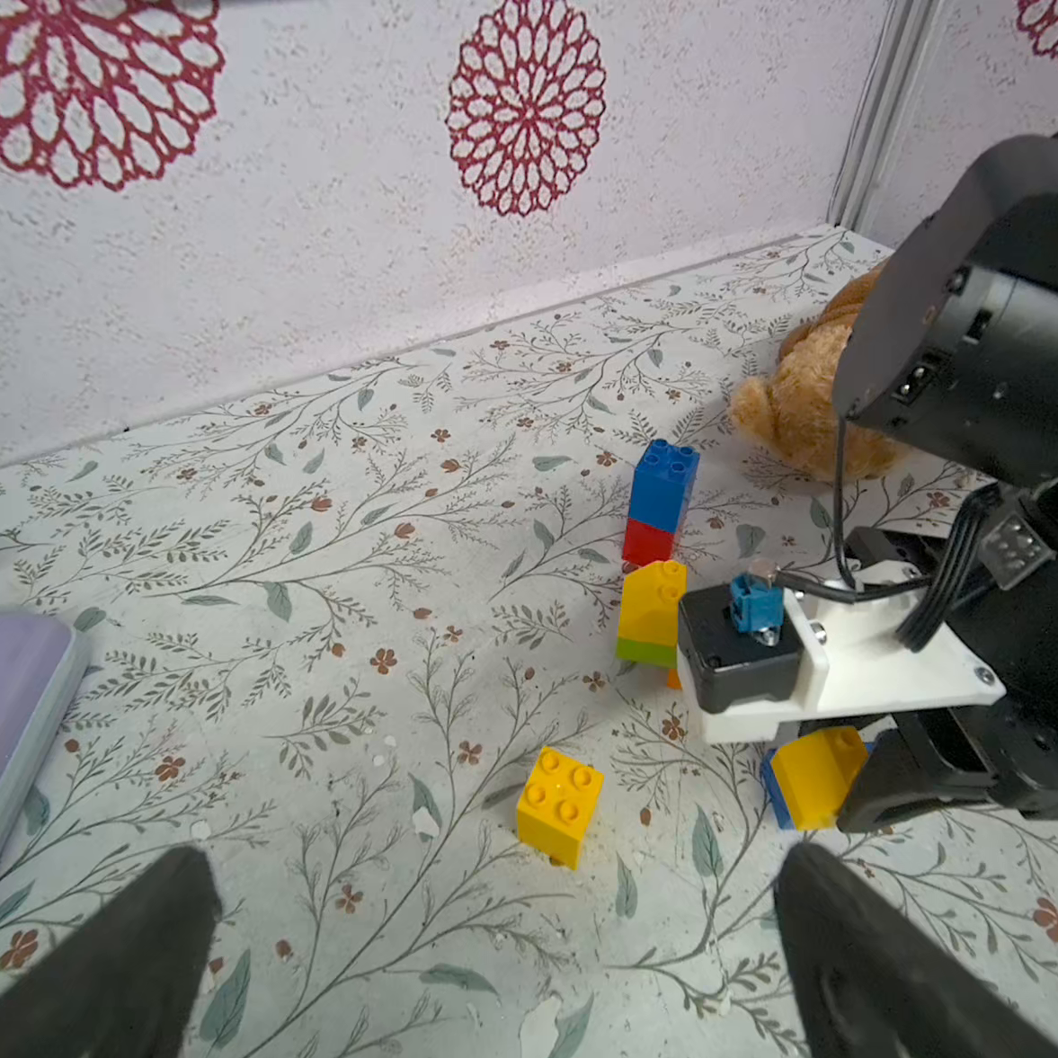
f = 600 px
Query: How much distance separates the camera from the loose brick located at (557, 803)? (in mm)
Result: 271 mm
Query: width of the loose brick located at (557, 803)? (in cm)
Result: 3.2 cm
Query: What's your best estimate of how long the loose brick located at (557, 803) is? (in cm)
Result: 4.5 cm
